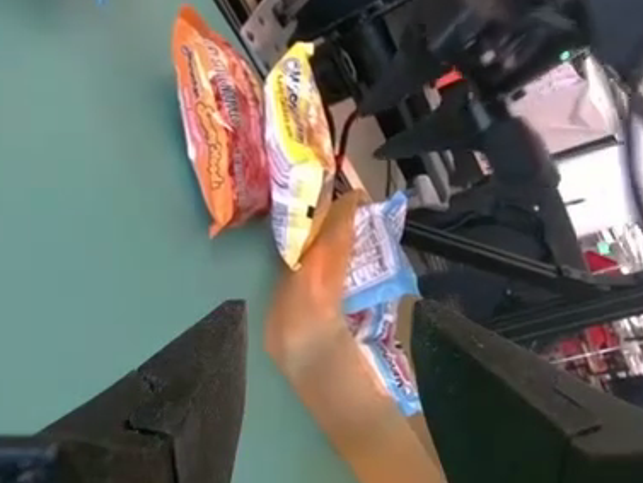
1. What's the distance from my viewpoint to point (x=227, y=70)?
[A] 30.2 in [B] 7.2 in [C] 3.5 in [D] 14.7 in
D
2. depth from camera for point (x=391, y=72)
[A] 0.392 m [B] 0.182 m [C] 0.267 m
A
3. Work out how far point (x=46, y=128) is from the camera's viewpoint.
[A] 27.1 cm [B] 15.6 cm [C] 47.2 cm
A
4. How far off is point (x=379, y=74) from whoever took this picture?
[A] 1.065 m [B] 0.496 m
B
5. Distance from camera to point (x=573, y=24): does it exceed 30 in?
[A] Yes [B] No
B
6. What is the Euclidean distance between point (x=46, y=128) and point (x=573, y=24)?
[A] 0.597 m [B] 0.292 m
B
